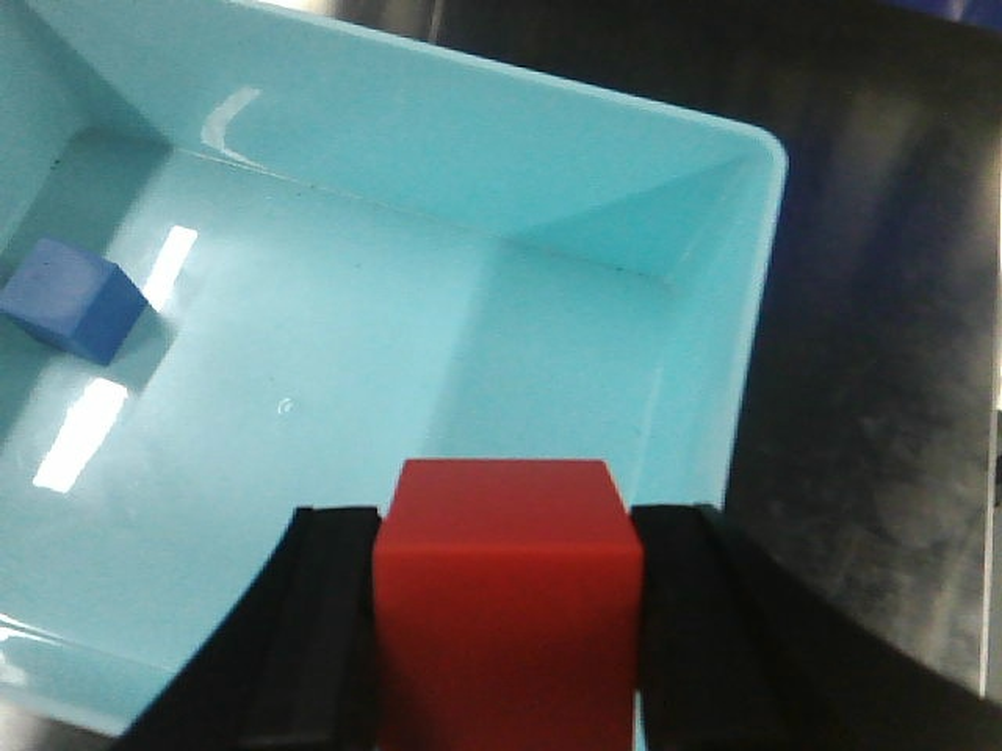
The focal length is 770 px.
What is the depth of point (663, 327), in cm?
35.1
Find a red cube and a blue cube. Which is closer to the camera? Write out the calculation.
Red cube: pixel (504, 604), depth ≈ 9.6 cm
Blue cube: pixel (71, 296), depth ≈ 30.2 cm
Compare the depths: 9.6 < 30.2
Answer: red cube
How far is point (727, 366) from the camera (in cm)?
25.8
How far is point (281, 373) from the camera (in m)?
0.332
